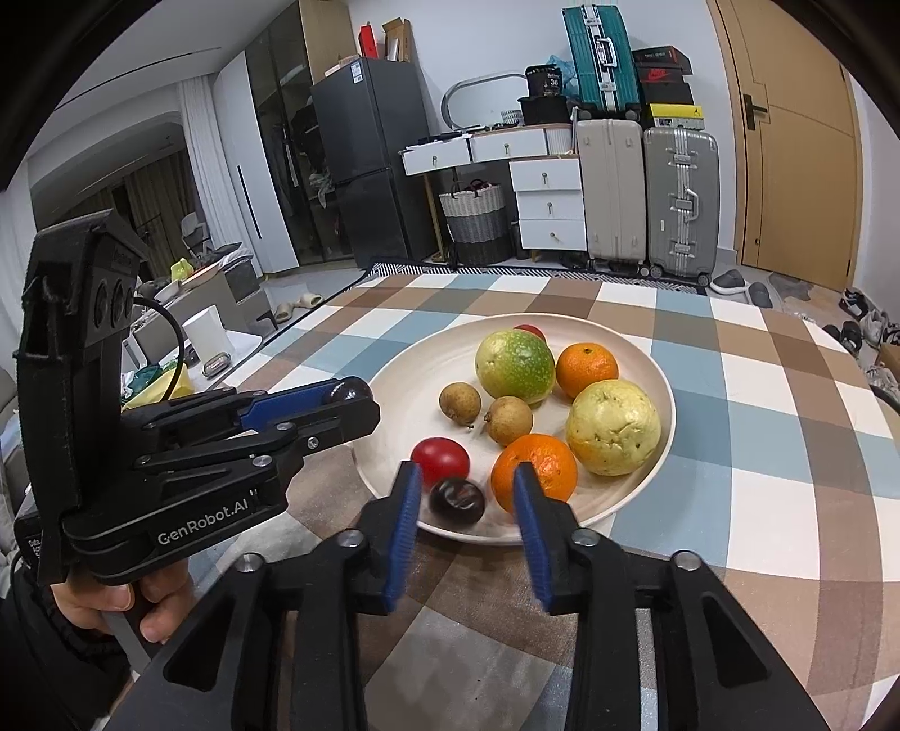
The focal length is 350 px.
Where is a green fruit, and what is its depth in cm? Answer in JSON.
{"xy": [513, 364], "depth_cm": 19.8}
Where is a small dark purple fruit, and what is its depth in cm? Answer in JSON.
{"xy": [457, 501], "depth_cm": 15.0}
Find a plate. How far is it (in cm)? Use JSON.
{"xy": [408, 387], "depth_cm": 25.7}
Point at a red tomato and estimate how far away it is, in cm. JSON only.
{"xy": [442, 457], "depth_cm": 16.9}
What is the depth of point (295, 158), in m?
1.993
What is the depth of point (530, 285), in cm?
39.3
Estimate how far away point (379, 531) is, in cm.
8.4
